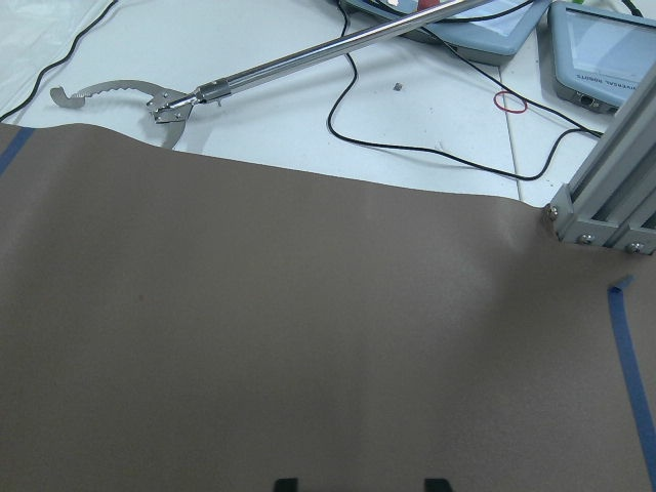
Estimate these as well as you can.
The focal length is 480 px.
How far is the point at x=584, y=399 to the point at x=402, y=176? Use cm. 29.4 centimeters
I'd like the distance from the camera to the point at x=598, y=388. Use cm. 25.9 centimeters
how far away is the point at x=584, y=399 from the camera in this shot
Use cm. 25.5 centimeters
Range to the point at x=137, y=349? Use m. 0.247 meters
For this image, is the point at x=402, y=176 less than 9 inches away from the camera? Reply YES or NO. NO
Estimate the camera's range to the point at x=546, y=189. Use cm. 50.6 centimeters
